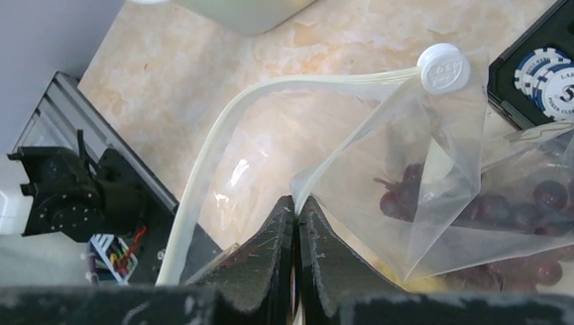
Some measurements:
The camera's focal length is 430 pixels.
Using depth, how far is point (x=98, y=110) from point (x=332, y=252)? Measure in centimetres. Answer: I get 61.6 centimetres.
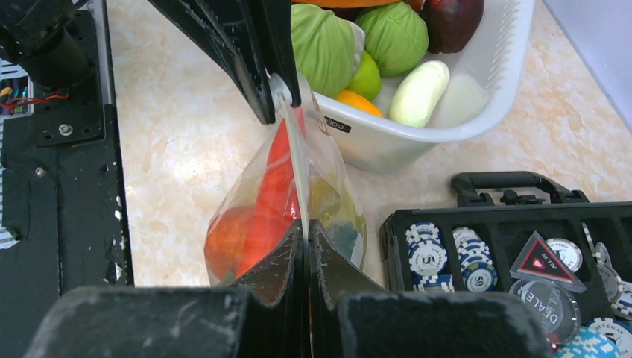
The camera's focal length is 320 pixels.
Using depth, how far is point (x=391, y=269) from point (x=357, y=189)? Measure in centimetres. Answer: I get 10.8 centimetres.
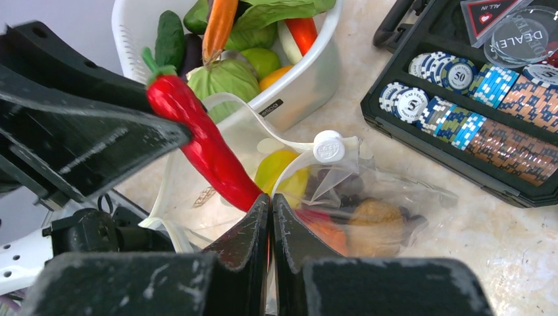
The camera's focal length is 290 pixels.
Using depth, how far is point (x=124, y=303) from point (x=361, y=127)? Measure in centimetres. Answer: I get 39.0 centimetres.
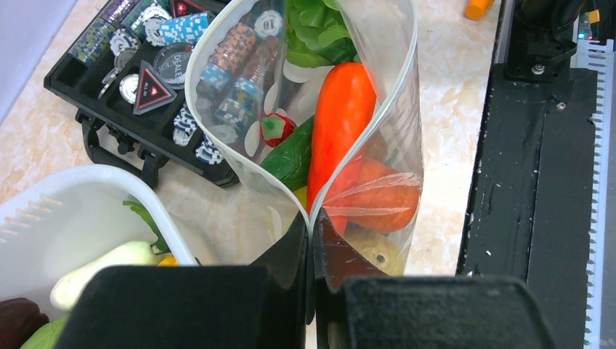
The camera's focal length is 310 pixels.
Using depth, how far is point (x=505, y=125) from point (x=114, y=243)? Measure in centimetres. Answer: I get 49.1 centimetres.
